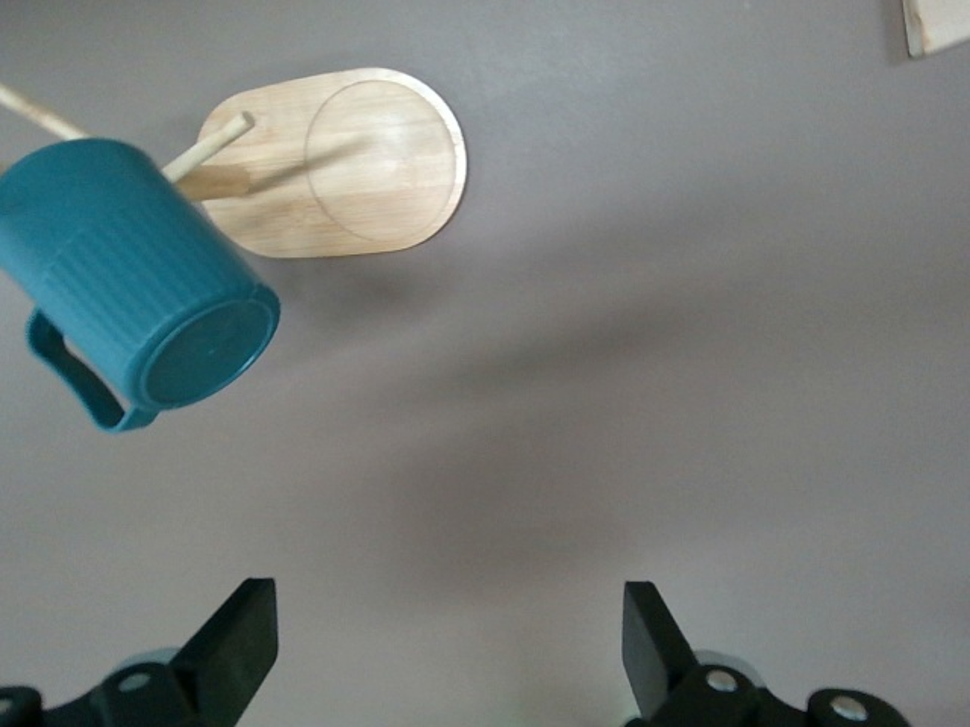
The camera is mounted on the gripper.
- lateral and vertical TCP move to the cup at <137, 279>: 0.13 m to the left, 0.09 m up
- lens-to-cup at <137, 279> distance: 0.24 m
